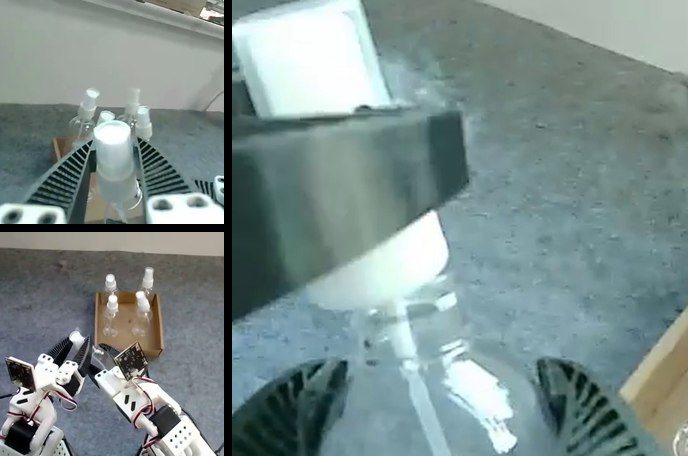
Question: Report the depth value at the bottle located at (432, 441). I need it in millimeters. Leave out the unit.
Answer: 103

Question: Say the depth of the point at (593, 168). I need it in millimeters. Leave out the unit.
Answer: 402

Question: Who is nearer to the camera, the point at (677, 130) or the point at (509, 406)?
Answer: point at (509, 406)

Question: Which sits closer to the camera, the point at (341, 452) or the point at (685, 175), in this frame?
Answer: point at (341, 452)

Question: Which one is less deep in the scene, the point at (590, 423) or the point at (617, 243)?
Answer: point at (590, 423)

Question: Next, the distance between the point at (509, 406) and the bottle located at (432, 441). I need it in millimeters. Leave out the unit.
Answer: 13

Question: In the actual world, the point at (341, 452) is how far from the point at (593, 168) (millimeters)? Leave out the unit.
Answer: 319

